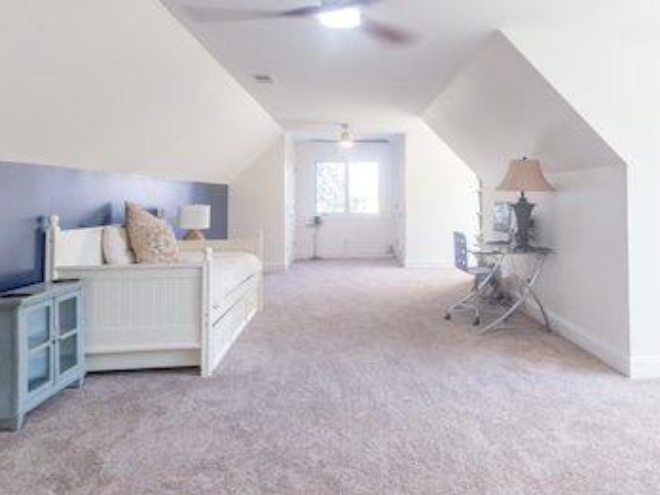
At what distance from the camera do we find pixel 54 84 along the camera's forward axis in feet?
9.13

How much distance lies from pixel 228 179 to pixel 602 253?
582cm

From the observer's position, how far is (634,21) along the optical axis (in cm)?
262

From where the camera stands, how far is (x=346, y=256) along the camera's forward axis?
32.2 feet

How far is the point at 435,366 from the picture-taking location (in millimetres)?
3477

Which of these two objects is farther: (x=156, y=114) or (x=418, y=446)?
(x=156, y=114)

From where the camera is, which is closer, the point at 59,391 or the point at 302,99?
the point at 59,391

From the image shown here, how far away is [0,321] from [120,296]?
817mm

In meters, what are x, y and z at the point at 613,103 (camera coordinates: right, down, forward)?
(1.90, -0.96, 2.87)

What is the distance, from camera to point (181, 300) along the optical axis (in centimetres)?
355

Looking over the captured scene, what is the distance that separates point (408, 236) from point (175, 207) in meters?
3.79

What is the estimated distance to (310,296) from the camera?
6131 millimetres

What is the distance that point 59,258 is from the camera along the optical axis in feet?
11.6

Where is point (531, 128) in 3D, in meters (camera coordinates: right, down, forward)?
(1.70, -1.00, 3.72)

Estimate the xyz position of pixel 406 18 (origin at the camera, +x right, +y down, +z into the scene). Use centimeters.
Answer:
(50, -145, 286)

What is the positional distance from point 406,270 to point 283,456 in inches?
228

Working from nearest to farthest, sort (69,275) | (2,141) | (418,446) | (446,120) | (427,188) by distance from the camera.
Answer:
(418,446) → (2,141) → (69,275) → (446,120) → (427,188)

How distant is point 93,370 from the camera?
12.0ft

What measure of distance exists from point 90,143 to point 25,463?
2.07 m

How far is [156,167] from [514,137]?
356 centimetres

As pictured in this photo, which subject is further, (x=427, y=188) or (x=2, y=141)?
(x=427, y=188)

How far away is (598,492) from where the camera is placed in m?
1.93

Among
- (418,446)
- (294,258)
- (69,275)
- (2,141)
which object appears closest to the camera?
(418,446)
